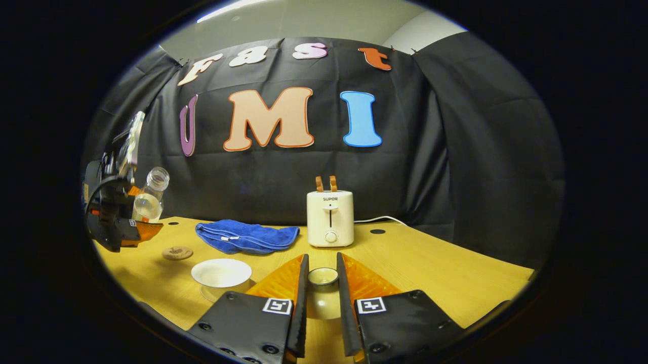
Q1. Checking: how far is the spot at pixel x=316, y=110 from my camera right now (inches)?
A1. 26.3in.

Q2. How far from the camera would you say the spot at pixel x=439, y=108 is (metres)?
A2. 0.647m.

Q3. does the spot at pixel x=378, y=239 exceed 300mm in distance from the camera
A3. Yes.

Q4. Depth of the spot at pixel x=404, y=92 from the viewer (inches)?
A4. 27.2in.

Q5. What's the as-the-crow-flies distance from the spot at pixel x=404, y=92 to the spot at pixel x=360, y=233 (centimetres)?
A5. 86.0cm.

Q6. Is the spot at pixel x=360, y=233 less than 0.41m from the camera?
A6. No.

